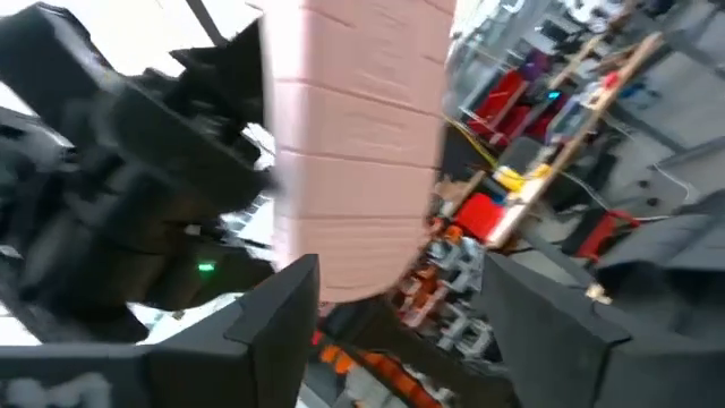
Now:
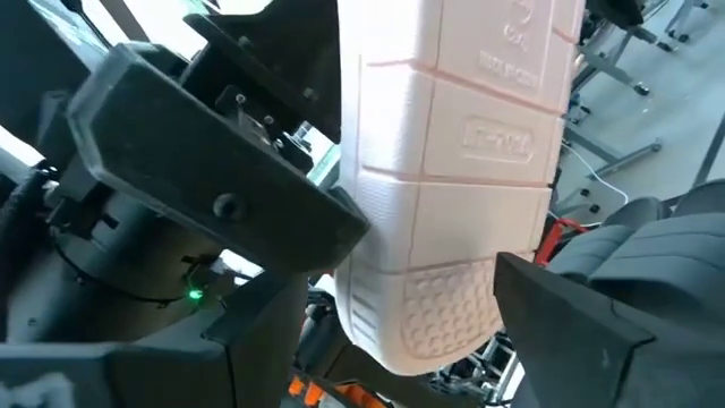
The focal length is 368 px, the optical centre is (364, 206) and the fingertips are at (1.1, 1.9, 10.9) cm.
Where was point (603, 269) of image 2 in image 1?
[680, 259]
